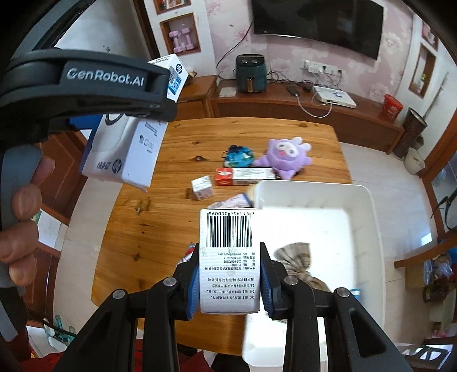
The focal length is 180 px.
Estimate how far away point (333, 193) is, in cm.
31.3
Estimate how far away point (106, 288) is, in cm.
31.3
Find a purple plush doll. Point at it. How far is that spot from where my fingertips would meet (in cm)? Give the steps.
Where the fingertips would meet: pixel (233, 250), depth: about 12.9 cm
Purple plush doll: pixel (286, 155), depth: about 36.9 cm
Ahead = object depth - fingertip depth = 36.9 - 12.9 = 24.0 cm
Right of the fingertips: about 12.0 cm
Down from the fingertips: about -13.8 cm
Distance = sqrt(ahead^2 + right^2 + down^2) = sqrt(24.0^2 + 12.0^2 + (-13.8)^2) = 30.2 cm
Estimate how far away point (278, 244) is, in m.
0.33
